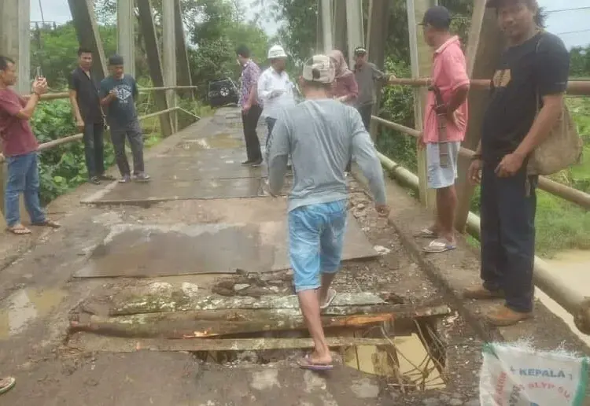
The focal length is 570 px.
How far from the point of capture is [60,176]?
8.03 m

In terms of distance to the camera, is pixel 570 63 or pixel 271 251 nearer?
pixel 570 63

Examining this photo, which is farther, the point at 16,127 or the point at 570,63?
the point at 16,127

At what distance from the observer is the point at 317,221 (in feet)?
8.63

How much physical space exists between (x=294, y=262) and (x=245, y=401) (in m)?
0.65

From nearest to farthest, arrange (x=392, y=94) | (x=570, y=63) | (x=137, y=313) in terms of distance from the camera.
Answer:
(x=570, y=63) → (x=137, y=313) → (x=392, y=94)

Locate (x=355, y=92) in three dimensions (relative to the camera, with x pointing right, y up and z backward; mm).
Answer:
(640, 1176, -6098)

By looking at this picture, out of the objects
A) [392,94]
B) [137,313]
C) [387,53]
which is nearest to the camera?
[137,313]

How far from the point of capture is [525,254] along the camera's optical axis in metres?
2.61

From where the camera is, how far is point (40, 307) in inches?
127

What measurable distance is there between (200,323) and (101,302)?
681 mm

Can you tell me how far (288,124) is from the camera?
2.57 m

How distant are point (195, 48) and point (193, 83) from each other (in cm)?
204

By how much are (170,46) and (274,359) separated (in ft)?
36.7

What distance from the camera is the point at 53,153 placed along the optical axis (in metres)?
8.46

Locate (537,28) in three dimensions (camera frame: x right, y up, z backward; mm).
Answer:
(1055, 757, -2490)

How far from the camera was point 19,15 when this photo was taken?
4.52 m

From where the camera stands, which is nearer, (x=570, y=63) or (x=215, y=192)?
(x=570, y=63)

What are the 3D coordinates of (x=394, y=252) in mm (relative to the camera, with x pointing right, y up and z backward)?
(703, -353, -4051)

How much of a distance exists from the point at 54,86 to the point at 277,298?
1566 cm

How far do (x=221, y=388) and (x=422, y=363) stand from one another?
41.6 inches

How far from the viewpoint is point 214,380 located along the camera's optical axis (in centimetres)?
249

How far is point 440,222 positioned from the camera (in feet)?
12.8
